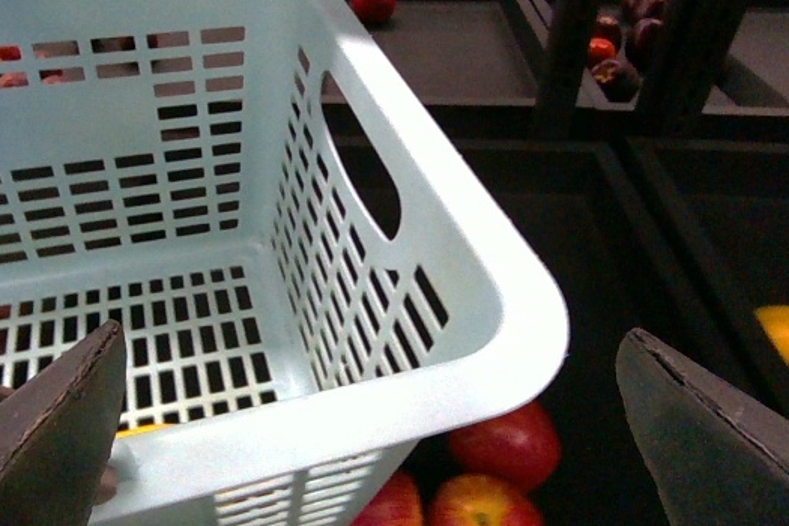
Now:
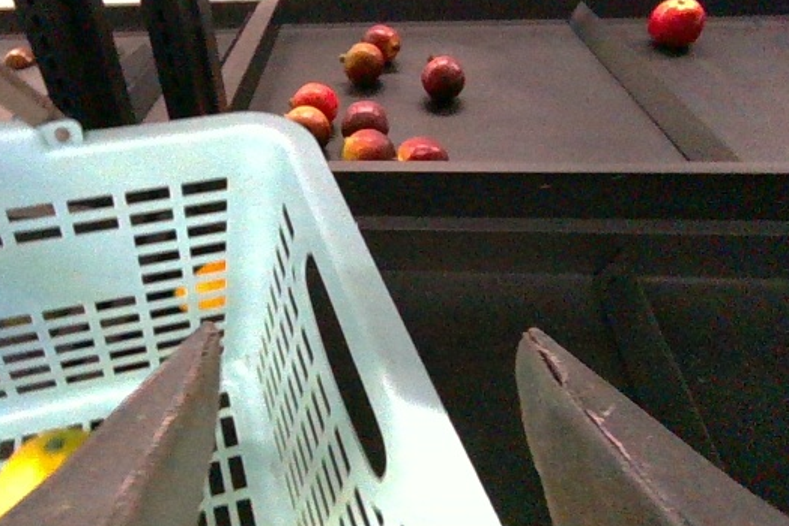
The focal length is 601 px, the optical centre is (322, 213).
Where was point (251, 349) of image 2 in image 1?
[266, 223]
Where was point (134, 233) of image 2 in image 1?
[154, 82]
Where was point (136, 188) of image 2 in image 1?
[156, 31]
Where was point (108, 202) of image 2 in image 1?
[130, 43]
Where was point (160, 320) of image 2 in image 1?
[177, 185]
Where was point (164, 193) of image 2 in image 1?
[184, 38]
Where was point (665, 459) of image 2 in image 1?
on the gripper
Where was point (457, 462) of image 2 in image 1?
[473, 189]
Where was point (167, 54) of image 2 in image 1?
out of view
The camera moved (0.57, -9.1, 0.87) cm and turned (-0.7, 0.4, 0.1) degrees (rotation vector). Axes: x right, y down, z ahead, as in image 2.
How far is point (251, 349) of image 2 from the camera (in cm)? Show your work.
In image 1: (266, 223)
Lens distortion: small
Corrected for the turn = (266, 223) rotated by (0.7, -0.4, -0.1) degrees = (262, 216)
Shift in y = 216 − 349 = -133 px
Pixels from centre = 216 − 213 = 3 px
Depth = (focal length × move down − pixels from centre × move ahead) / shift = (601 × (-9.1) − 3 × 0.87) / (-133) = (-5469.1 − 2.61) / (-133) = -5471.71 / (-133) = 41.1 cm
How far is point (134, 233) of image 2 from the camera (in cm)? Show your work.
In image 1: (154, 82)
Lens distortion: small
Corrected for the turn = (154, 82) rotated by (0.7, -0.4, -0.1) degrees = (149, 74)
Shift in y = 74 − 233 = -159 px
Pixels from centre = 74 − 213 = -139 px
Depth = (focal length × move down − pixels from centre × move ahead) / shift = (601 × (-9.1) − (-139) × 0.87) / (-159) = (-5469.1 − (-120.93)) / (-159) = -5348.17 / (-159) = 33.6 cm
